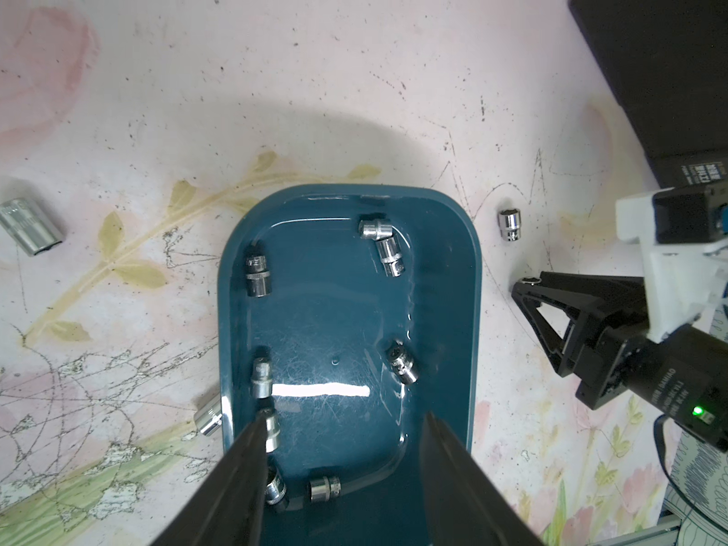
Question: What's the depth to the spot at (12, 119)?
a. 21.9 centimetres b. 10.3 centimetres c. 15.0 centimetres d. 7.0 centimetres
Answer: c

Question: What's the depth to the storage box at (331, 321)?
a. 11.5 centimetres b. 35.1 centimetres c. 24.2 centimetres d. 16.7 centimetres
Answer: c

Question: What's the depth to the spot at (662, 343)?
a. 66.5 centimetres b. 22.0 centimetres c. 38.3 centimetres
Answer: b

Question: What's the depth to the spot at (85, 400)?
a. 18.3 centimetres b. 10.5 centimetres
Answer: a

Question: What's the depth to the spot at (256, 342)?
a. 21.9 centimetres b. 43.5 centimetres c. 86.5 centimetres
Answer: a

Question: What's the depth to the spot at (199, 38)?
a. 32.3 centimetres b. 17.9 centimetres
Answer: b

